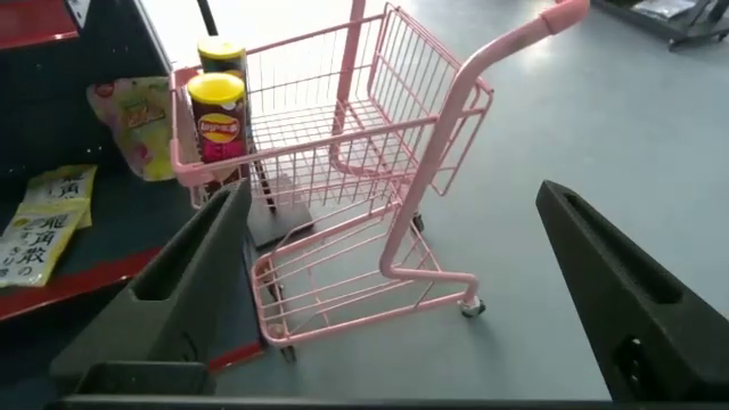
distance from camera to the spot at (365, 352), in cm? 106.6 cm
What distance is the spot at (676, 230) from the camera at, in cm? 133.0 cm
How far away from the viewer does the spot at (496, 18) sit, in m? 2.505 m
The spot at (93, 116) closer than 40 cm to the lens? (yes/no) no
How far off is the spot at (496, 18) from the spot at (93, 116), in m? 2.499 m
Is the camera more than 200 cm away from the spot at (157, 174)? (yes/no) no
